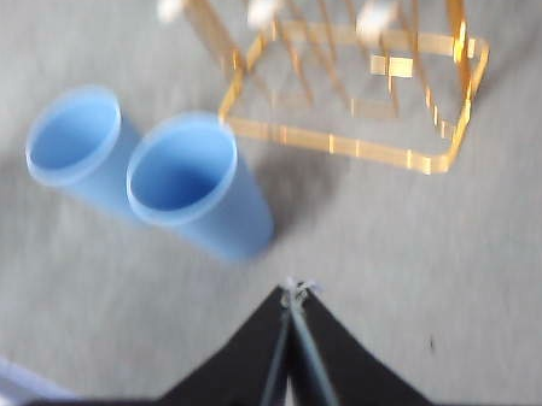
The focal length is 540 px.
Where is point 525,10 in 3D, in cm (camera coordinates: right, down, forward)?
(22.0, -16.7, 45.9)

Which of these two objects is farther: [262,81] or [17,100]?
[17,100]

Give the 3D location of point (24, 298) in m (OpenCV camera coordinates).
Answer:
(-0.220, 0.085, 0.503)

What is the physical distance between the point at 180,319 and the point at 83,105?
19.1 cm

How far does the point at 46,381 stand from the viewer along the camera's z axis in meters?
0.45

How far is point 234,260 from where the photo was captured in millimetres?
446

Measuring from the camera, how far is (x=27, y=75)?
66.7 cm

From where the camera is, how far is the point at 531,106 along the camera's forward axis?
1.363ft

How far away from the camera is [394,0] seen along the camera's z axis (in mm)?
522

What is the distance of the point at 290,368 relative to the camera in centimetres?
11.6

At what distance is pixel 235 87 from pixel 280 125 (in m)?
0.07

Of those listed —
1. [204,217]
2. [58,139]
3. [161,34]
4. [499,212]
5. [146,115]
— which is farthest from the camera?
[161,34]

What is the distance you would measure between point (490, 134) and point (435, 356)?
178 mm

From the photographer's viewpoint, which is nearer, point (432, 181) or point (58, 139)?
point (432, 181)

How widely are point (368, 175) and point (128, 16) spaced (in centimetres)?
38.8

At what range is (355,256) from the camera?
41.1cm

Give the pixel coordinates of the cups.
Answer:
(81,148)

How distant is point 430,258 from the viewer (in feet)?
1.28

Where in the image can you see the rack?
(357, 34)
